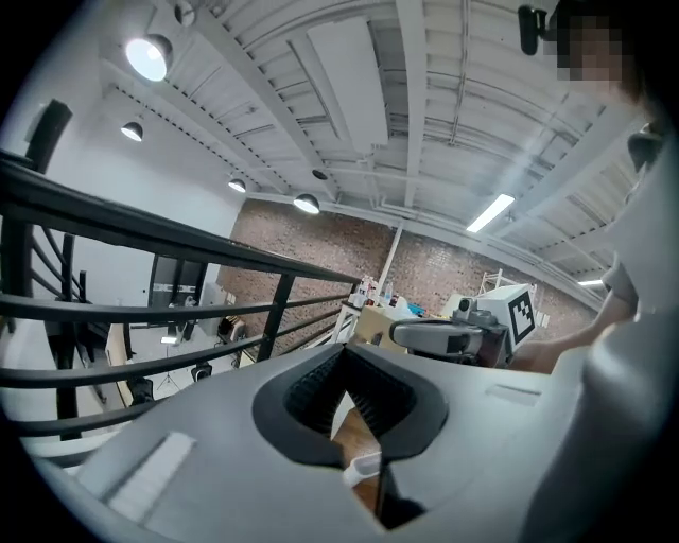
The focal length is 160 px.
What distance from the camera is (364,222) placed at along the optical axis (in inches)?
152.10

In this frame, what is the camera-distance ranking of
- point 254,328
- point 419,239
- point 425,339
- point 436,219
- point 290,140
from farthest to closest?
1. point 254,328
2. point 419,239
3. point 436,219
4. point 290,140
5. point 425,339

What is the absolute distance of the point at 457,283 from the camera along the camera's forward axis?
2.993 m

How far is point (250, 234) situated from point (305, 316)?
11.013ft

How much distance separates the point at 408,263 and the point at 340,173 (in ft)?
8.308

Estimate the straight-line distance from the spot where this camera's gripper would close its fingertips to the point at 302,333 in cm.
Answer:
424.8

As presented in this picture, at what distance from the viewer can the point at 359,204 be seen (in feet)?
13.194

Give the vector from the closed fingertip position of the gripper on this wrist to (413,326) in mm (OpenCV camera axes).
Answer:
(72, 9, 50)

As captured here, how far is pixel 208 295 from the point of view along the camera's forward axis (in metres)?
4.838

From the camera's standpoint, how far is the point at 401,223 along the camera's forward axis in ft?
11.171

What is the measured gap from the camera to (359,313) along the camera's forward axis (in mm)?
1388

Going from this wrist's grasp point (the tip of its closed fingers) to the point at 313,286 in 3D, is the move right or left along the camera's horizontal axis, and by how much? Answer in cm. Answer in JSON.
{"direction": "left", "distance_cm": 67.0}

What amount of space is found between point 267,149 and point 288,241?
8.036ft

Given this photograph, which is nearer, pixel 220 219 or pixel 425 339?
pixel 425 339

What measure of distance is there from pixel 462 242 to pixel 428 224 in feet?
2.879

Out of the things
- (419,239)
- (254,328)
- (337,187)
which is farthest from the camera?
(254,328)

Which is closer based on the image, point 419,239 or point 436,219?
point 436,219

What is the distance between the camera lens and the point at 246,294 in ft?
15.345

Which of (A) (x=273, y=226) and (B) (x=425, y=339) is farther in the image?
(A) (x=273, y=226)

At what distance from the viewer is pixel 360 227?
3.880 metres

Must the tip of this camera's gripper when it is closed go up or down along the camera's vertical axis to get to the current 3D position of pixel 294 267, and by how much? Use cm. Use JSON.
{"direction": "up", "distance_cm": 5.8}

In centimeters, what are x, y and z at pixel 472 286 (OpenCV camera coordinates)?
(287.3, 39.5, 286.8)

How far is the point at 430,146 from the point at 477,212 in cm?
179.8

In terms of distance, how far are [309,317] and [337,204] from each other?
303.5cm

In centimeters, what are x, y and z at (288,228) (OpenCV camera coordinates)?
(-151.8, -118.6, 452.0)

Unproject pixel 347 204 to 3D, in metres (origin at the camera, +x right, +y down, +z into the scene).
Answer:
(0.212, -1.742, 4.130)

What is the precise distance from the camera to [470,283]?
2.896 meters
